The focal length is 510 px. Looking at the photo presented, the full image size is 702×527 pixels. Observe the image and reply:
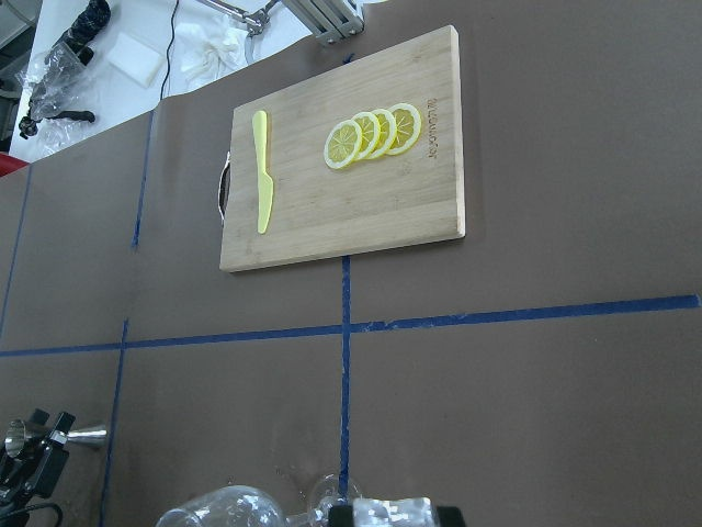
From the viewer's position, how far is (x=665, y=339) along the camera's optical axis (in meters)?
0.40

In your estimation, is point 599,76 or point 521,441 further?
point 599,76

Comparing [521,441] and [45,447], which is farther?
[45,447]

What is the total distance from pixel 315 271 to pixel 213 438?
0.24 metres

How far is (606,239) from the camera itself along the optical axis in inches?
17.16

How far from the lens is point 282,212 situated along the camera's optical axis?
627 millimetres

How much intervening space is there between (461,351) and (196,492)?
37.9cm

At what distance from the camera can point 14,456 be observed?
63.3 centimetres

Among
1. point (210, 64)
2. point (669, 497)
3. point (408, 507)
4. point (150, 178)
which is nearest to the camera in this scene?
point (408, 507)

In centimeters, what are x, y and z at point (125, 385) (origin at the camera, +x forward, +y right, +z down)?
(73.9, -33.1, 18.1)

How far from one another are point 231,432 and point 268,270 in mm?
200

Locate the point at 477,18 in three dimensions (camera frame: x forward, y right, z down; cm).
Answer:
(55.7, 13.8, -26.8)

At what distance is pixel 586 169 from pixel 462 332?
0.19 meters

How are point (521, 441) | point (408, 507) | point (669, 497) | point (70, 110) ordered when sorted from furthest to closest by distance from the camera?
point (70, 110) > point (521, 441) > point (669, 497) > point (408, 507)

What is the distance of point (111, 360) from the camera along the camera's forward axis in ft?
2.53

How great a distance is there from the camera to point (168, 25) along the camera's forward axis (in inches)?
43.52

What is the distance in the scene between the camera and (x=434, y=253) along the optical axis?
1.707 ft

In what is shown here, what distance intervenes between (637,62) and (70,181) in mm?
946

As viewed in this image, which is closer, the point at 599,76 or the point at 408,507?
the point at 408,507

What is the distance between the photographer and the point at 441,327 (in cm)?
49.8

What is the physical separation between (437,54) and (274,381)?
412 millimetres

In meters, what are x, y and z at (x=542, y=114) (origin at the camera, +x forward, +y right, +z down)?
(0.492, 0.185, -0.143)

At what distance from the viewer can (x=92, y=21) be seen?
1244 mm
